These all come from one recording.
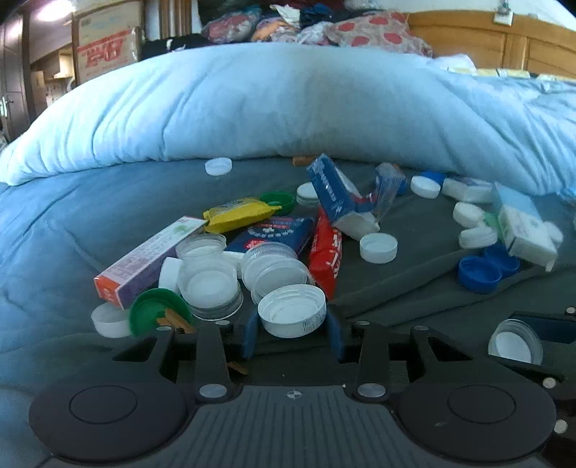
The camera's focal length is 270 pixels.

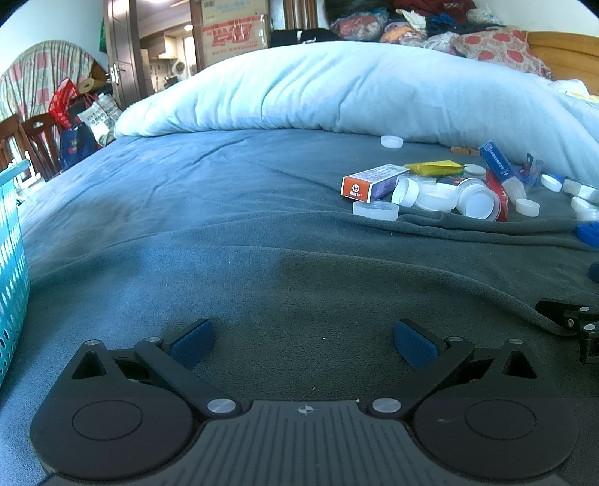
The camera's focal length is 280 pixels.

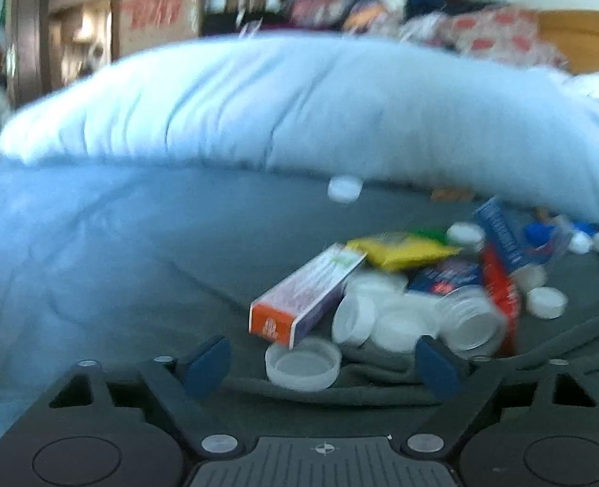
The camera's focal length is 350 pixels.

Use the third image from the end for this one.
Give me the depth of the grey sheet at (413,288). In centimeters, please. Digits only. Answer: 18.4
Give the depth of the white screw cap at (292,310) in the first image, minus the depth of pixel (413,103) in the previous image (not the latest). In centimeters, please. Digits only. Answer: -29.3
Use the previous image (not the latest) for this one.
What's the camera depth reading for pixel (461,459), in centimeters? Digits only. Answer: 3.8
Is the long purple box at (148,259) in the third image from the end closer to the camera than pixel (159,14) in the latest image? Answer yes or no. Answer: yes
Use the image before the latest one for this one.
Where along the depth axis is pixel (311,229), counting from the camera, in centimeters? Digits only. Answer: 22.0
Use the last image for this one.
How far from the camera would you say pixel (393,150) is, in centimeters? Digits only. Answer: 42.2
